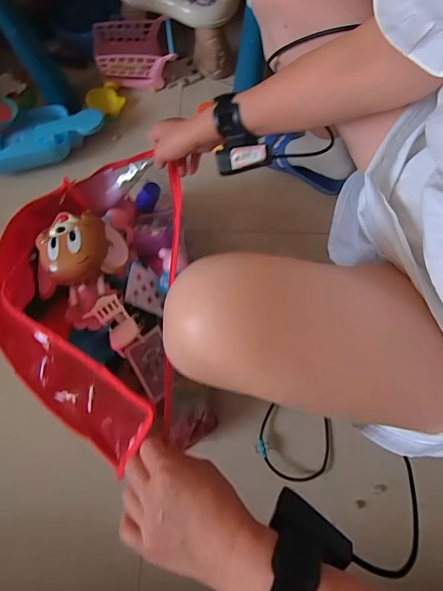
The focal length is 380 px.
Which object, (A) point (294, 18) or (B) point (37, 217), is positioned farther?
(B) point (37, 217)

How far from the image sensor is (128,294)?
53.9 centimetres

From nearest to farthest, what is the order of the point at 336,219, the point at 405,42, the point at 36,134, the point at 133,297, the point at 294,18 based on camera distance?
1. the point at 405,42
2. the point at 294,18
3. the point at 133,297
4. the point at 336,219
5. the point at 36,134

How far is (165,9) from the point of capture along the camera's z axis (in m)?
0.685

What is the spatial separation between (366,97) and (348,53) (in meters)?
0.047

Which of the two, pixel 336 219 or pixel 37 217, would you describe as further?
pixel 336 219

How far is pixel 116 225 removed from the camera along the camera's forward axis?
582 millimetres

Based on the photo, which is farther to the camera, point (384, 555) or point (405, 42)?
point (384, 555)

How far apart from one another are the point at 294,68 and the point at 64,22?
665mm

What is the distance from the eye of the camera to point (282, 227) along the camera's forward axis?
801 millimetres

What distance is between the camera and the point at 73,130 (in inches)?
29.60

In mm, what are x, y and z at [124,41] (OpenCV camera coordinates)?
(-234, -611, 764)

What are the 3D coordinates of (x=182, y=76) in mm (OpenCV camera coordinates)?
(-98, -547, 810)

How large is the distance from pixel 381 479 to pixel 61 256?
0.644 meters

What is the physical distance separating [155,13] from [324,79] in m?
0.607

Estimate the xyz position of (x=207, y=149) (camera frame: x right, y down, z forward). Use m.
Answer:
(-0.020, -0.211, 0.484)

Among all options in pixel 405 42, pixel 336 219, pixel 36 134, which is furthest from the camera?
pixel 36 134

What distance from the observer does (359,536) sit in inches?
28.14

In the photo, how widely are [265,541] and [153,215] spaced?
44.9 centimetres

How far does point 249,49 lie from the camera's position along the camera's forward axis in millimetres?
601

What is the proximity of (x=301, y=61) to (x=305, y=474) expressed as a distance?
2.145 ft

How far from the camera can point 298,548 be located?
38.6cm

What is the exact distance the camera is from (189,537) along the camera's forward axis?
391 mm
